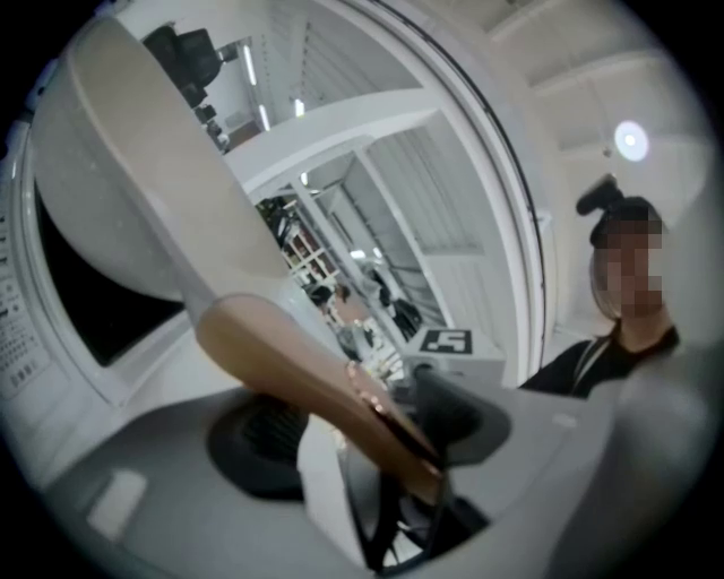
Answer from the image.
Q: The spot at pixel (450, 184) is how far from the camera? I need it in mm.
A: 1550 millimetres from the camera.
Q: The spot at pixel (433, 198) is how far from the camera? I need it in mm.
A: 1889 millimetres from the camera.
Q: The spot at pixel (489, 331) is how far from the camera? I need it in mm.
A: 2455 millimetres from the camera.
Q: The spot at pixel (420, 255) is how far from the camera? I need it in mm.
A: 1082 millimetres from the camera.
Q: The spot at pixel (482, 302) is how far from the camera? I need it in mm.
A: 2235 millimetres from the camera.
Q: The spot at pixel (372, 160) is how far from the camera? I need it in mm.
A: 2256 millimetres from the camera.
